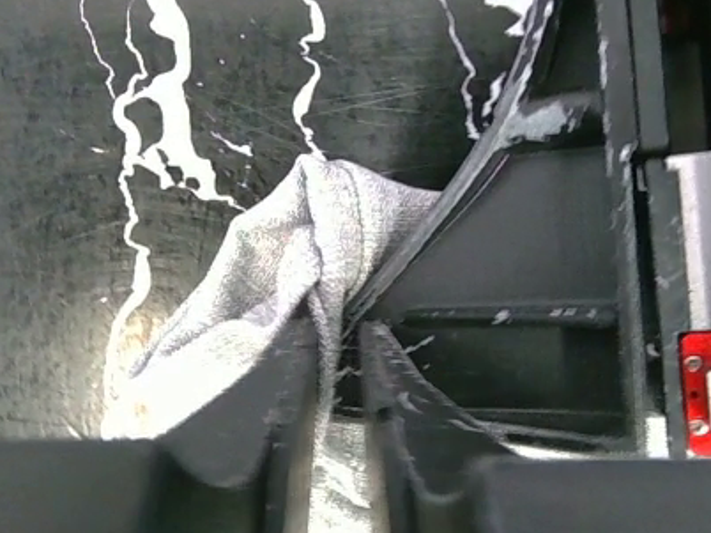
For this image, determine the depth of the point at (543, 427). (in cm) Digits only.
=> 12.8
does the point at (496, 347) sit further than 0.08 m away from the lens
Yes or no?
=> yes
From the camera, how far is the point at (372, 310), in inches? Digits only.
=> 6.0
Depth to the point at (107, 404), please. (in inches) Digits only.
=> 7.2
